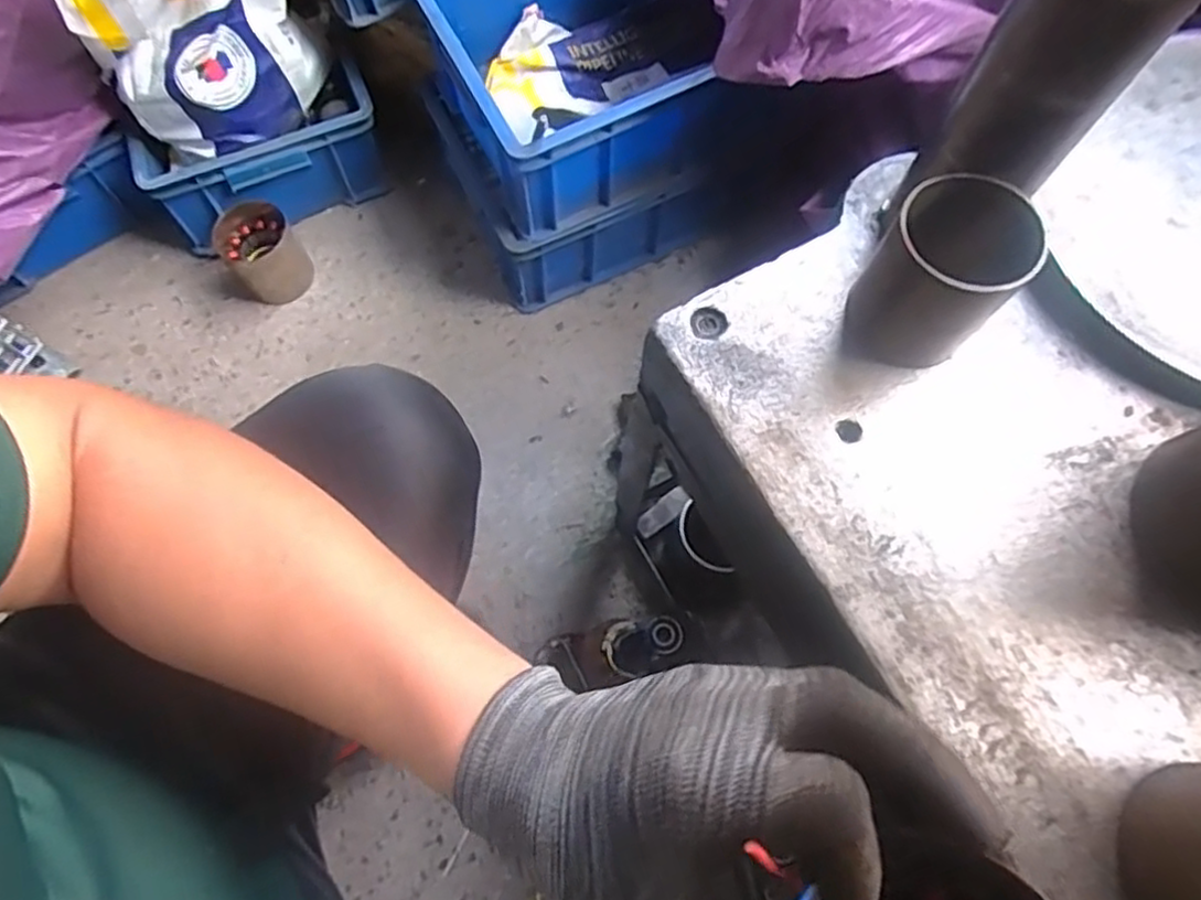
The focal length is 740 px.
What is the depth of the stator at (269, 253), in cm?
97.4
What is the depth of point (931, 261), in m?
0.366
